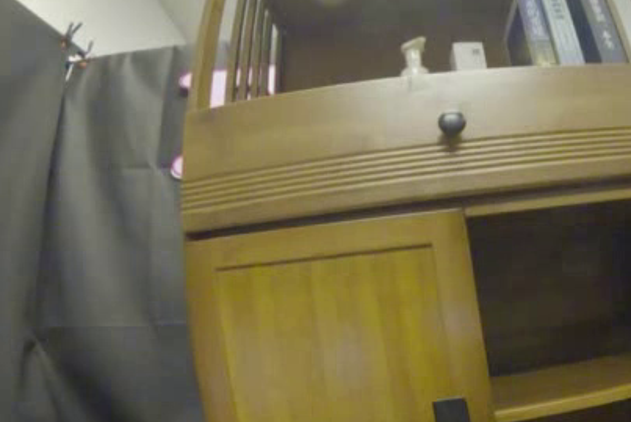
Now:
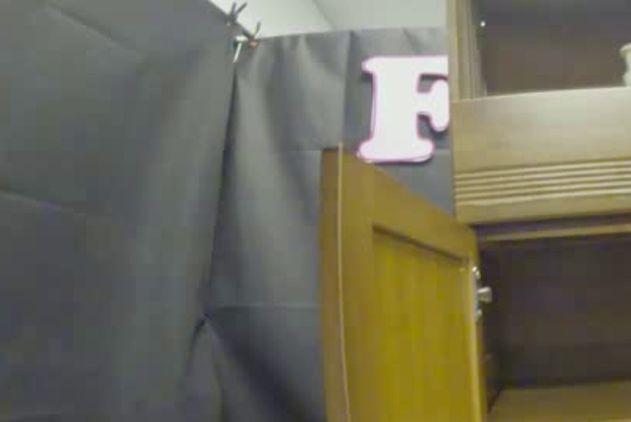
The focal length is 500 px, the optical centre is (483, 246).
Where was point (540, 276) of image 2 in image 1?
hidden
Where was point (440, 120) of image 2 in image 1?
hidden
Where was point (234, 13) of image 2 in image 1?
[69, 34]
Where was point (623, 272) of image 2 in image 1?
hidden
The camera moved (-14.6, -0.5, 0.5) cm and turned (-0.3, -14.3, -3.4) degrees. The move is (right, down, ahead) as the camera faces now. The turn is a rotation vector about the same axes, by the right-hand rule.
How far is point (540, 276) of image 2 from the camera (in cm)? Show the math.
Match in image 1: hidden, so can't triangulate
Depth by eye ≈ 72.5 cm
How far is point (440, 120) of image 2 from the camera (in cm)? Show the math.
Match in image 1: hidden, so can't triangulate
Depth by eye ≈ 107.0 cm
